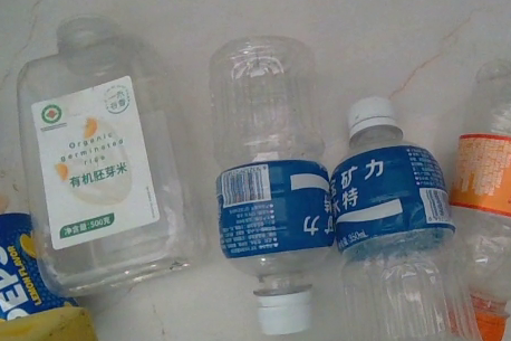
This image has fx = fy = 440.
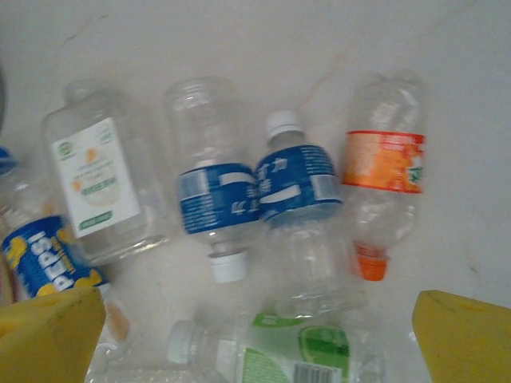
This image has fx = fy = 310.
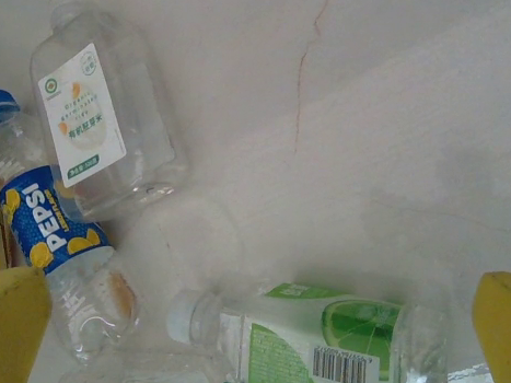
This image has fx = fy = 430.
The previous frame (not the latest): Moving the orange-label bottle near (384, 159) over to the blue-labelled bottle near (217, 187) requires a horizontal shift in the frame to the left.
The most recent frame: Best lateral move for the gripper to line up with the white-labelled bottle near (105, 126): left.
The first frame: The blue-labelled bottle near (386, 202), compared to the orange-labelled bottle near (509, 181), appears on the left side in the image.
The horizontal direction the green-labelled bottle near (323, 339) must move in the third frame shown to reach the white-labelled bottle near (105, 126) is left.
